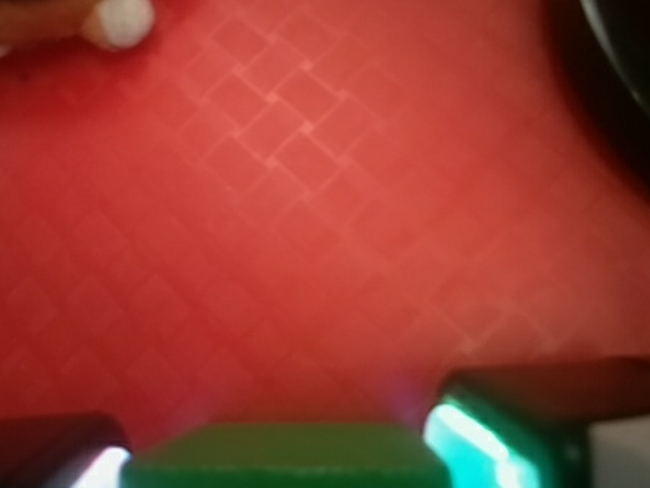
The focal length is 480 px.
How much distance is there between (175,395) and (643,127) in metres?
0.078

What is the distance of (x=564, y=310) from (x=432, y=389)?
23 mm

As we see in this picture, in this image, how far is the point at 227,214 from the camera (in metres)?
0.074

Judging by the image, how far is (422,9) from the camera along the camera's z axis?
0.081 m

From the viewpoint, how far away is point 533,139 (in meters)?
0.076

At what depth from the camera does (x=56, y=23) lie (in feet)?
0.234

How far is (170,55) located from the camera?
0.264 feet

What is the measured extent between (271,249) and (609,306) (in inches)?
1.99

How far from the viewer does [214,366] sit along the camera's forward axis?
0.069 metres

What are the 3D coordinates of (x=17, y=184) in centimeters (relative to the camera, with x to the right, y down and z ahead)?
(-5.2, -1.1, 7.6)

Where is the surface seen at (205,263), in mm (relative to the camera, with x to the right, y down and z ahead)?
(-18, 3, 72)

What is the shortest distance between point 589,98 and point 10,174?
9.6 centimetres

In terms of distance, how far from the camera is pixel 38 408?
67 mm

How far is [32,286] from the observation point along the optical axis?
0.072m

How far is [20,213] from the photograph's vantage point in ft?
0.245

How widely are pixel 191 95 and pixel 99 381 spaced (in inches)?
1.91

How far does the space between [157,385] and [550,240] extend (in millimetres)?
63

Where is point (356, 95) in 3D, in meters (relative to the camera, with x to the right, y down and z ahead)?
(0.005, -0.024, 0.078)
